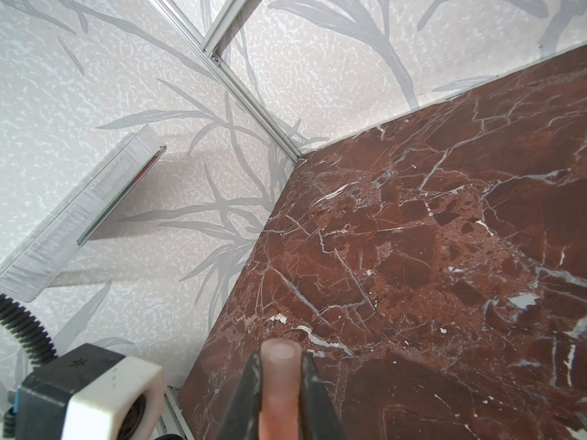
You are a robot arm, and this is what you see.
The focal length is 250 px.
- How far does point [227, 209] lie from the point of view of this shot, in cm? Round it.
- Depth: 71 cm.
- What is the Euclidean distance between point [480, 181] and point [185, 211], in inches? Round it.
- Looks like 24 in.
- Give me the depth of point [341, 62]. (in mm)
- It's 572 mm away.
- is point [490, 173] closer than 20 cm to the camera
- no
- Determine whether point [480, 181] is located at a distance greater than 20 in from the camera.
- no
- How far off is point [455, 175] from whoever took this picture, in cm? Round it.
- Depth: 39 cm.
